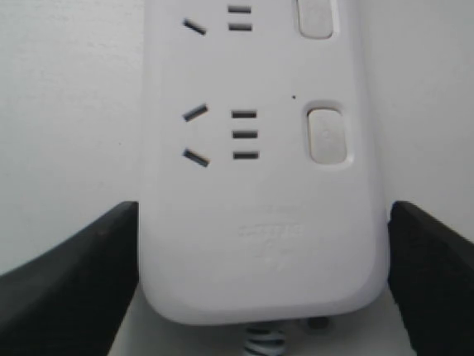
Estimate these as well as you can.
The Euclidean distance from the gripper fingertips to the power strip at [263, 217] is 12mm.
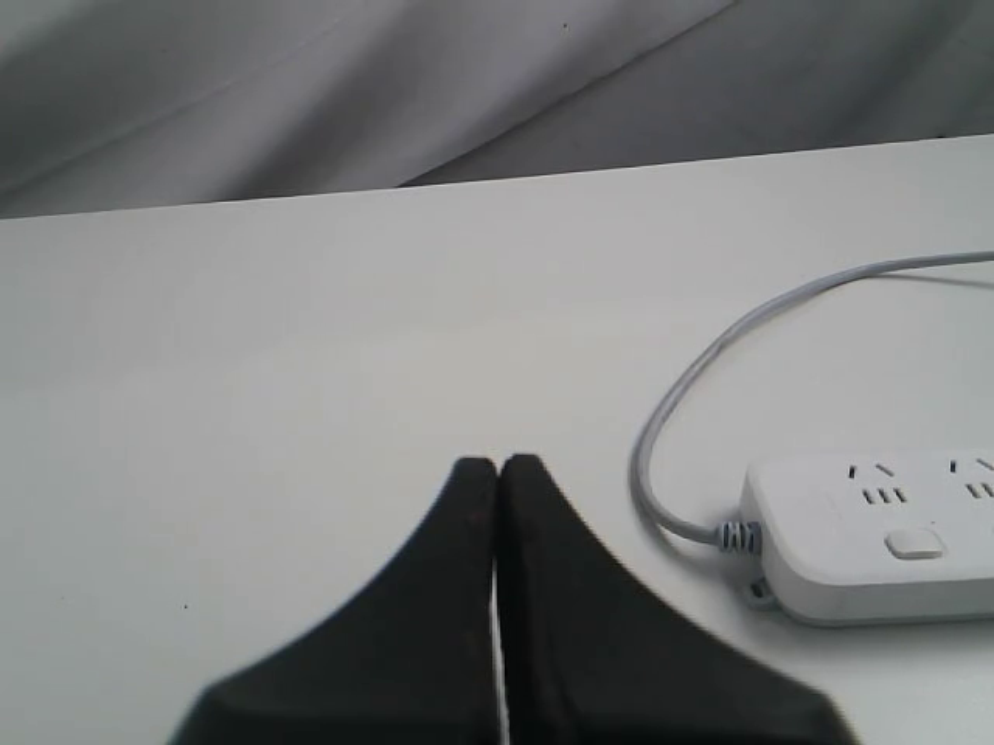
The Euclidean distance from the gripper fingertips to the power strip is 230mm.
